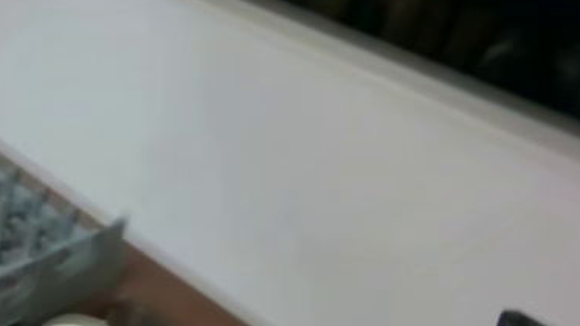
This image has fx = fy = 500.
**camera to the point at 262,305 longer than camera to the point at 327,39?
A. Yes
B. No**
A. Yes

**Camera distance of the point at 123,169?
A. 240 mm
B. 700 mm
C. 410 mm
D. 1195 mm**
B. 700 mm

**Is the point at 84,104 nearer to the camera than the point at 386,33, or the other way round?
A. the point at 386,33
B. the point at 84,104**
A. the point at 386,33

